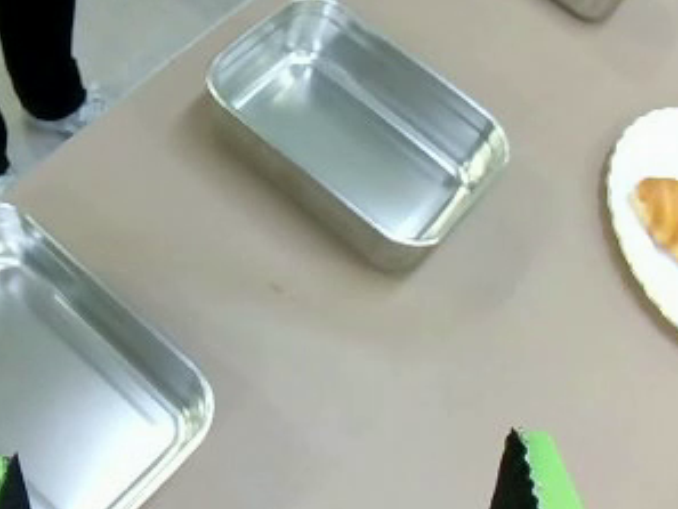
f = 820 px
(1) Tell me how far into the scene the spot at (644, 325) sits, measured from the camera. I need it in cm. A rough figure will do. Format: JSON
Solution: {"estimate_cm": 58}
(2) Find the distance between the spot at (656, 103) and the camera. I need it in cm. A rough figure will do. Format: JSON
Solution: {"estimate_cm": 69}
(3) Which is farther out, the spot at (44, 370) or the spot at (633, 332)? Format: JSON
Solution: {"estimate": "spot at (633, 332)"}
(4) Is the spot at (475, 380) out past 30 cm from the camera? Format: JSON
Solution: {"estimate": true}
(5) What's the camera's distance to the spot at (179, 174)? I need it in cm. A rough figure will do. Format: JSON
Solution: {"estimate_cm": 54}
